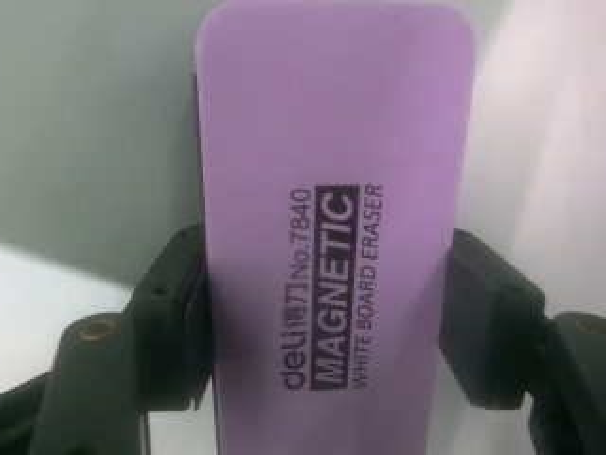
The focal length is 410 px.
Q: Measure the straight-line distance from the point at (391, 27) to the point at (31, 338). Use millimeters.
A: approx. 214 mm
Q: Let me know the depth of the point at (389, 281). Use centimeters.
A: approx. 8.6 cm
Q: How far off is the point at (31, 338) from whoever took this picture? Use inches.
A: approx. 7.7 in
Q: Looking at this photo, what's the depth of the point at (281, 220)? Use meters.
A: approx. 0.082 m
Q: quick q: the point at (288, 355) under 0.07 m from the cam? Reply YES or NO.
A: NO
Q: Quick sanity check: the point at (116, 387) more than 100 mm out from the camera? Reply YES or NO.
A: NO
